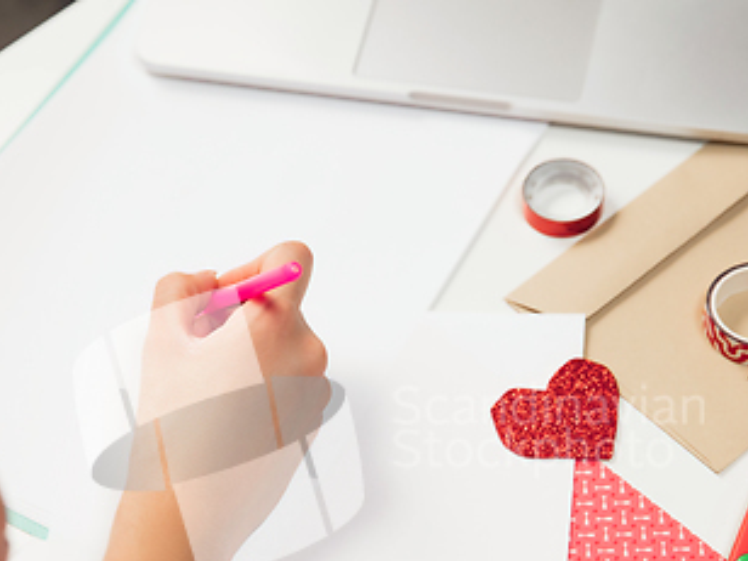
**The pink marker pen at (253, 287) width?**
0.9 cm

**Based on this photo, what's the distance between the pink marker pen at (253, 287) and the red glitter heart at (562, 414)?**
15.5 cm

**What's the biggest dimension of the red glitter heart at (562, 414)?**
5.8 cm

